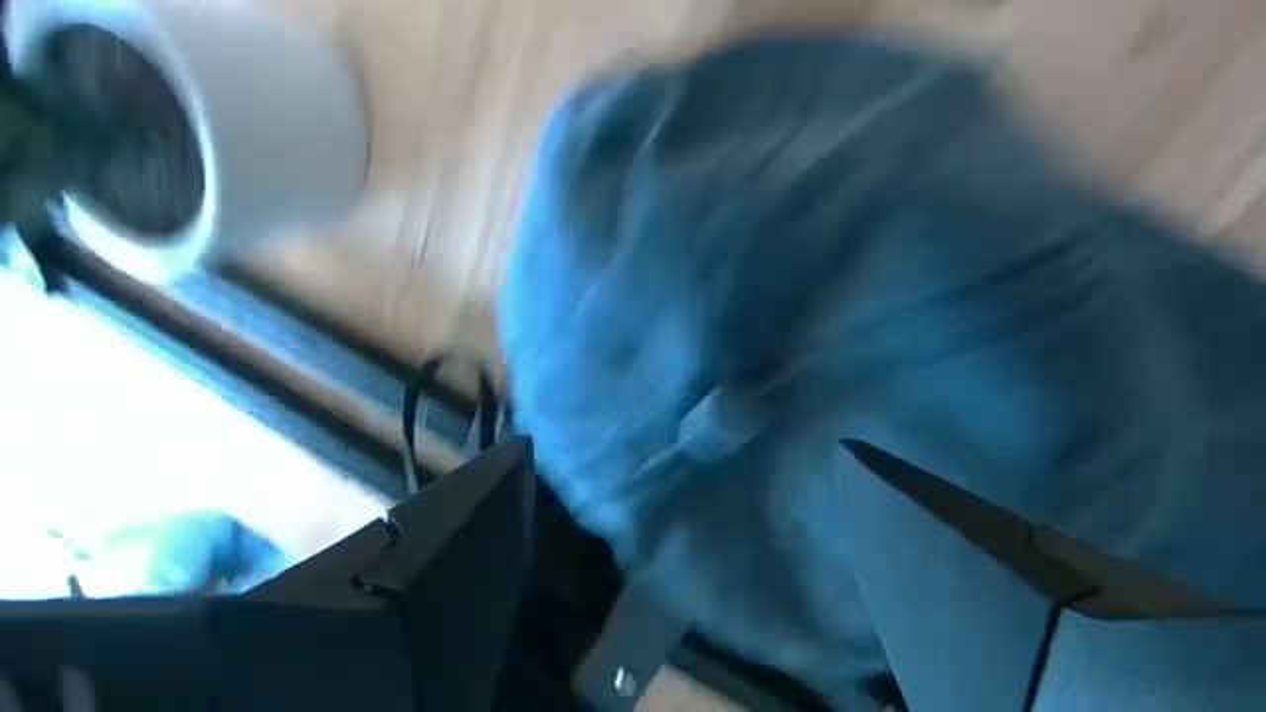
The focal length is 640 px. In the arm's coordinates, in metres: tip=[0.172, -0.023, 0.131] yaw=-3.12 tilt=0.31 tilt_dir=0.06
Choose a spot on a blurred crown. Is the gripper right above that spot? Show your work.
Blurred crown: pixel (831, 297)
Spot straight below the gripper: (773, 311)
Gap right in the picture ~ 0.017 m
Gap up in the picture ~ 0.005 m
Picture right, in the arm's axes = (cos(yaw), sin(yaw)) = (cos(-3.12), sin(-3.12)) = (-1.000, -0.022)
Picture up, in the arm's axes = (-sin(yaw), cos(yaw)) = (0.022, -1.000)
Move = gap right * picture right + gap up * picture up = 0.017 * (-1.000, -0.022) + 0.005 * (0.022, -1.000) = (-0.017, -0.005) m
New position = tip + move = (0.172, -0.023) + (-0.017, -0.005) = (0.155, -0.028) m
Distance to move = sqrt((-0.017)**2 + (-0.005)**2) = 0.018 m
Lined up (within 0.02 m)? 0.018 < 0.02, so yes
